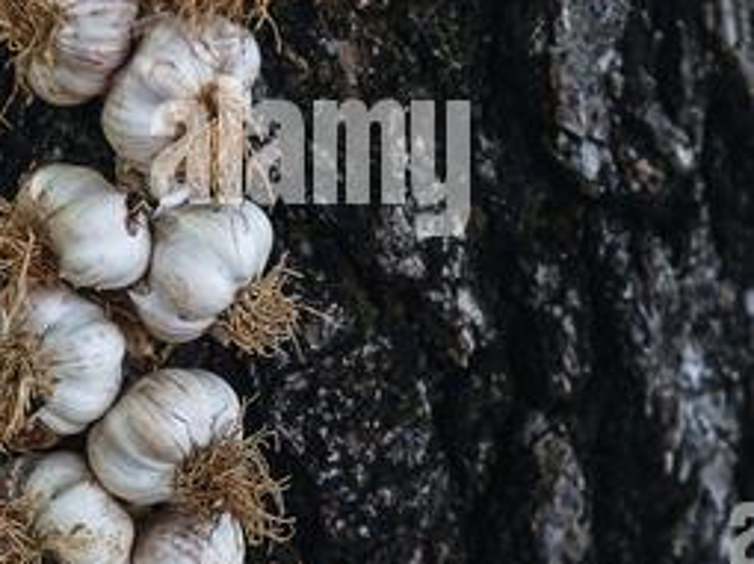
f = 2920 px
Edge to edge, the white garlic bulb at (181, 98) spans 4.9 cm.
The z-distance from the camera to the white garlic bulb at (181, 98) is 81.8 cm.
